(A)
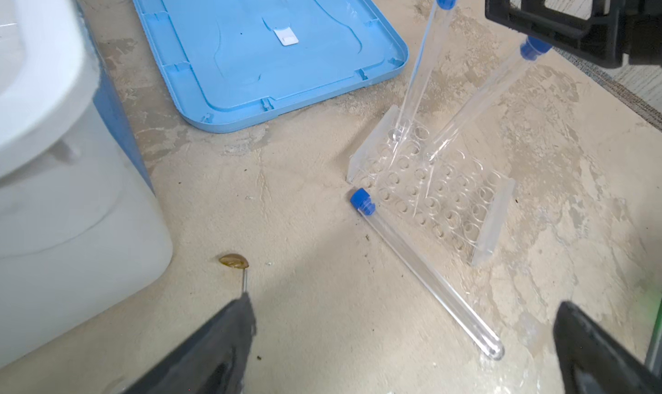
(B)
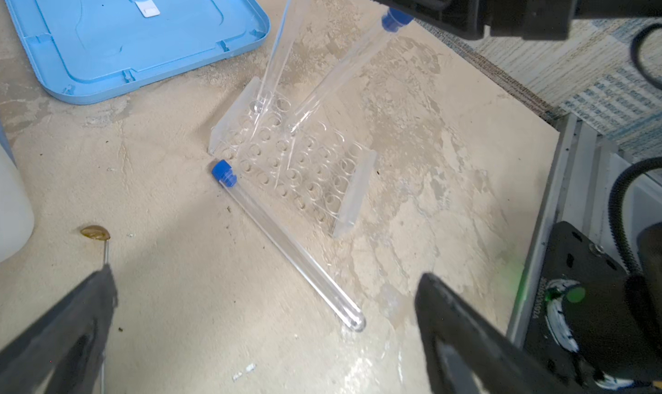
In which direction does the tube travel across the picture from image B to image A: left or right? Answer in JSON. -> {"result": "right"}
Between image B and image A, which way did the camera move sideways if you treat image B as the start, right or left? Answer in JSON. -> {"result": "left"}
